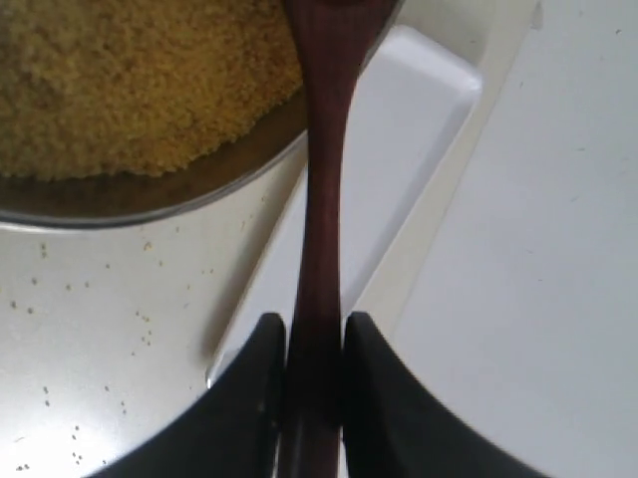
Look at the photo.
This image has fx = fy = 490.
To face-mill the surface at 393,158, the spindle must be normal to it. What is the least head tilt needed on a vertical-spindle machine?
0°.
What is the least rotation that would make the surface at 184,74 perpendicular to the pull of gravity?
16°.
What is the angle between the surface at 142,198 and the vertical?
10°.
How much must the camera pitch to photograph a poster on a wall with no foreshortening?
24°.
